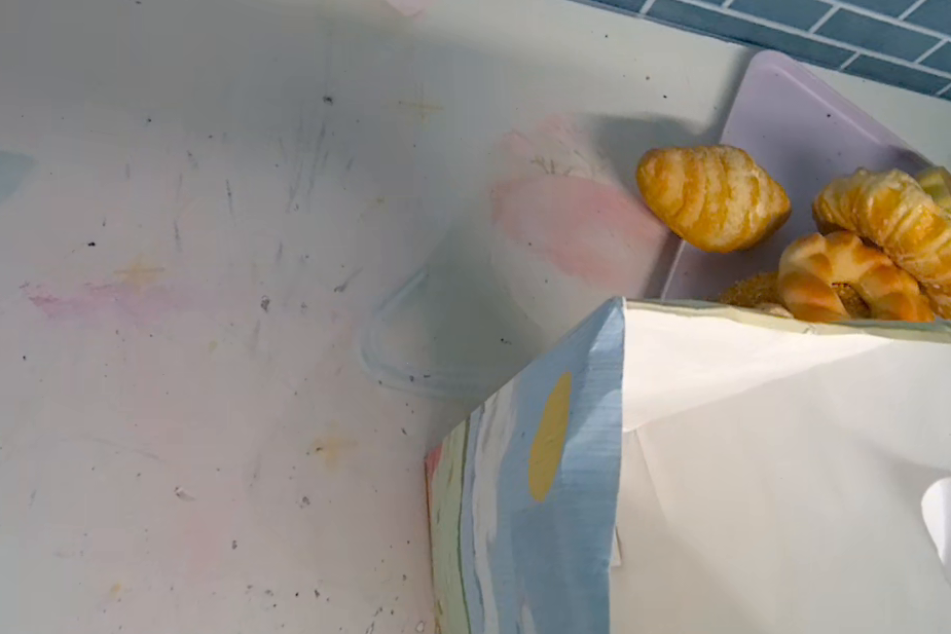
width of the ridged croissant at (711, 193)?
Approximately 9.4 cm

